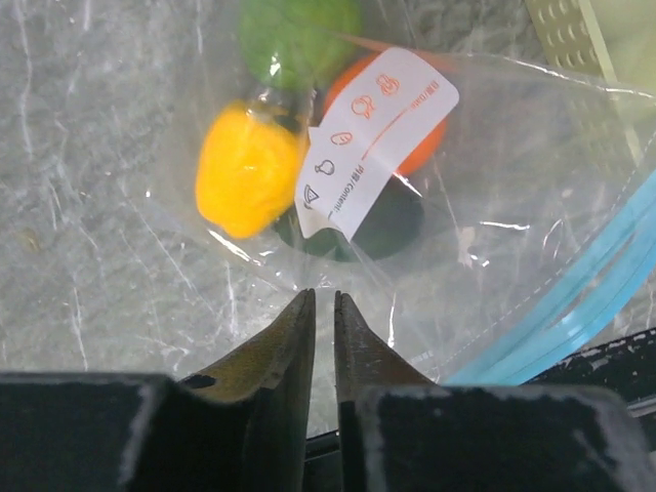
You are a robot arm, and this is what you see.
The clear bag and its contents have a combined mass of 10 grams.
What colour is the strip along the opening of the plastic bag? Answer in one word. Blue
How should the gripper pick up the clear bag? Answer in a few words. Pinch its edge gently.
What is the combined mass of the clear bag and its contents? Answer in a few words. 10 grams
Is the closest approach of the TCP's axis to the yellow pepper located at x=245, y=170 within 3 cm? Return a boolean. false
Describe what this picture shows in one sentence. A two-fingered black gripper is above a clear plastic bag holding several colourful items that look like produce, with a white label on it, on a scuffed grey surface.
